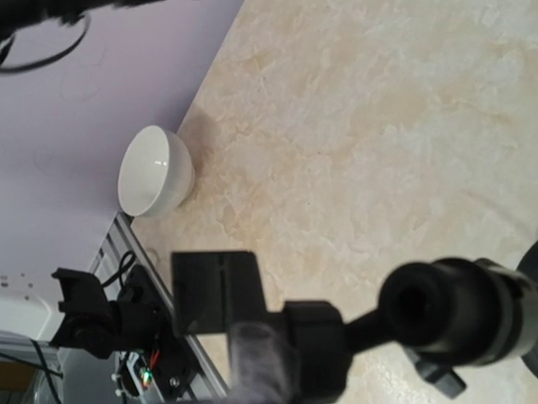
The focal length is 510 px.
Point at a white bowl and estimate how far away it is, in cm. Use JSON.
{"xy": [147, 182], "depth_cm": 67.2}
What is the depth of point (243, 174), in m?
0.578
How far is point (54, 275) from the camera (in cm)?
54.2
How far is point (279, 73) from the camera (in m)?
0.573
